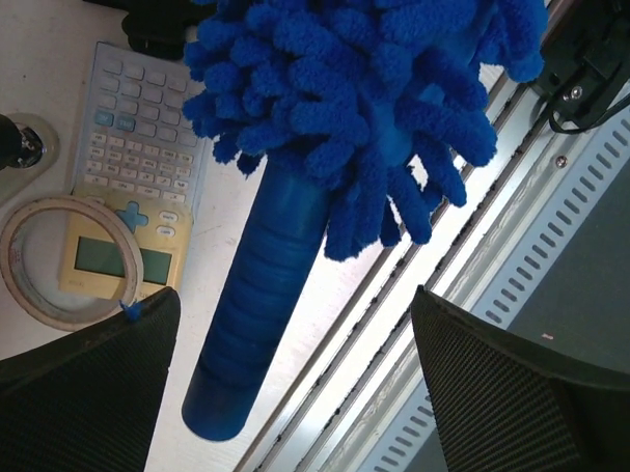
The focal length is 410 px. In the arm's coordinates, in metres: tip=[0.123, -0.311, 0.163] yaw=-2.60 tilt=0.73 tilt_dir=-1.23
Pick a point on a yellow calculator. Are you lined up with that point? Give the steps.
Yellow calculator: pixel (140, 160)
Where the gripper would land if it went straight down: (294, 297)
Gap right in the image: about -0.076 m
Gap up in the image: about 0.055 m
Image right, in the arm's axes = (cos(yaw), sin(yaw)) = (cos(-2.60), sin(-2.60)) = (-0.857, -0.516)
Image up, in the arm's axes = (-sin(yaw), cos(yaw)) = (0.516, -0.857)
Move = gap right * image right + gap up * image up = -0.076 * (-0.857, -0.516) + 0.055 * (0.516, -0.857) = (0.094, -0.008) m
New position = tip + move = (0.123, -0.311) + (0.094, -0.008) = (0.217, -0.319) m
Length of the move = sqrt(0.094^2 + (-0.008)^2) = 0.094 m
Lined up (within 0.02 m)? 0.094 >= 0.02, so no
